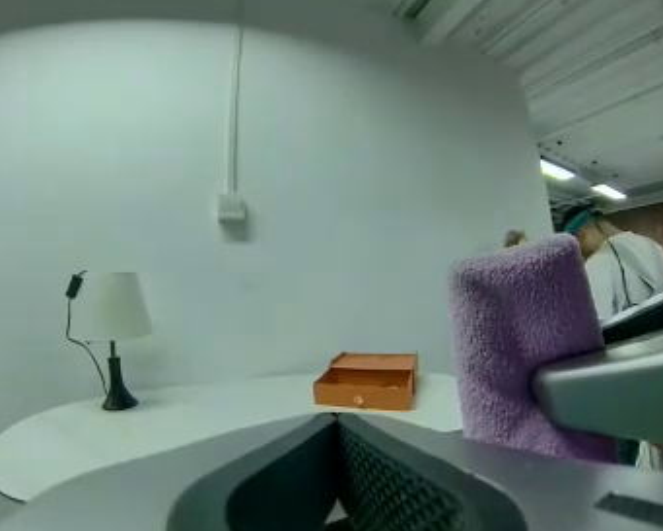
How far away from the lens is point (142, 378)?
805 mm

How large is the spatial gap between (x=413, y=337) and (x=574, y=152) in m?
3.510

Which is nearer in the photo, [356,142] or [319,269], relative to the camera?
[319,269]

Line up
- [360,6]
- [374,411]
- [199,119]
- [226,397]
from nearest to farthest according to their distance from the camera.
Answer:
[374,411] → [226,397] → [199,119] → [360,6]

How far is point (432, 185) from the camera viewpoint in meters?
1.285

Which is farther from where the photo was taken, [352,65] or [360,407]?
[352,65]

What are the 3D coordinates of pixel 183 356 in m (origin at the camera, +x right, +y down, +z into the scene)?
(-0.475, 0.292, 0.861)

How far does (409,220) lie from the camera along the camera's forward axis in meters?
1.215

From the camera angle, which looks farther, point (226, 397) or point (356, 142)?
point (356, 142)

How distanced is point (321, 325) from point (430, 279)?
52.6 centimetres

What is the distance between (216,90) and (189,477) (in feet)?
4.006

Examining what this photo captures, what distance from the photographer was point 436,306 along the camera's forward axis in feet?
4.023

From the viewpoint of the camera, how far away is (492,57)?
165.2 centimetres

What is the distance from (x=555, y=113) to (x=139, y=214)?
325.5 centimetres

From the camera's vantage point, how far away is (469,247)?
1330mm

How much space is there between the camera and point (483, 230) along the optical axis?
1.380 meters

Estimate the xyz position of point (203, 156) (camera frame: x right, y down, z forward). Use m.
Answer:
(-0.443, -0.379, 0.938)

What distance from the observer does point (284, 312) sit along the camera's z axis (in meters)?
0.994

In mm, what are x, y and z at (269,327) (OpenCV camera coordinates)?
(-212, 211, 970)

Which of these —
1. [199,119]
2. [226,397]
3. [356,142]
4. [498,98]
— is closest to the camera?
[226,397]

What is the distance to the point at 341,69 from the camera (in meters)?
1.176

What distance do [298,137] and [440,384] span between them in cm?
98.7

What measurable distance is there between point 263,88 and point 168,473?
4.106 feet
